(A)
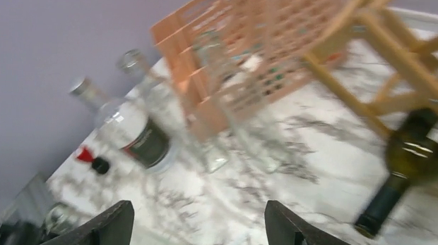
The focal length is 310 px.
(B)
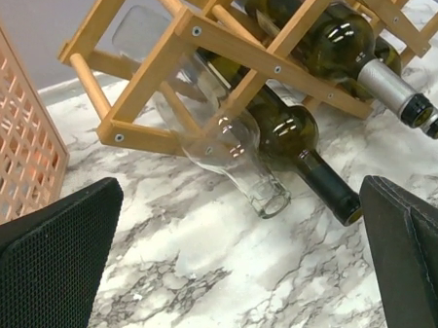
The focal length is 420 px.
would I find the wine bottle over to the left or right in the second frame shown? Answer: right
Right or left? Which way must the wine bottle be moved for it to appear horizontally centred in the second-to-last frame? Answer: right
